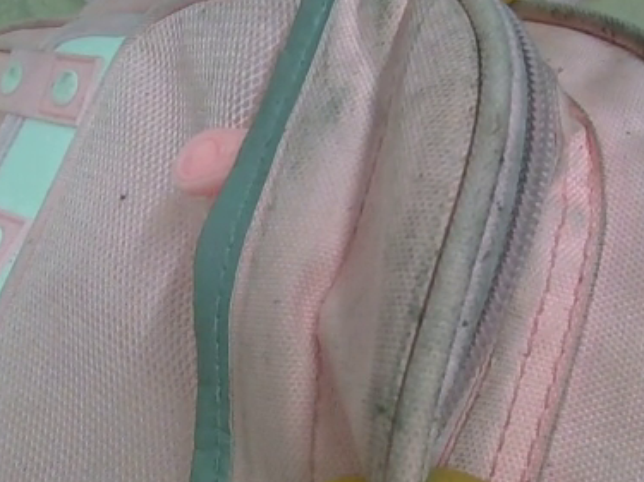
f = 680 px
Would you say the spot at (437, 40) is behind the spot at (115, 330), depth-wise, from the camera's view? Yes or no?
No.

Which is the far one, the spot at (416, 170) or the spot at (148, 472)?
The spot at (148, 472).

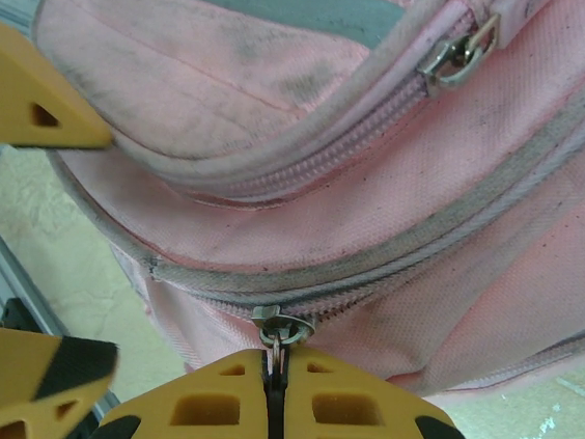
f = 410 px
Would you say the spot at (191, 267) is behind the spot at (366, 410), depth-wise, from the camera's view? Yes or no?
Yes.

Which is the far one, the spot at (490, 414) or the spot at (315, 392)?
The spot at (490, 414).

